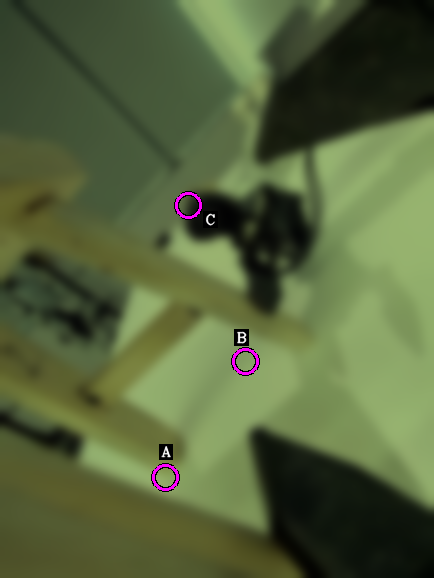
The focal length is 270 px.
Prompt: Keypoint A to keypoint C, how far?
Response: 10.3 inches

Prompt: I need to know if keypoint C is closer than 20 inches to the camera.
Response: Yep

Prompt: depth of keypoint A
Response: 10.5 inches

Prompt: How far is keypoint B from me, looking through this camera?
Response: 11.5 inches

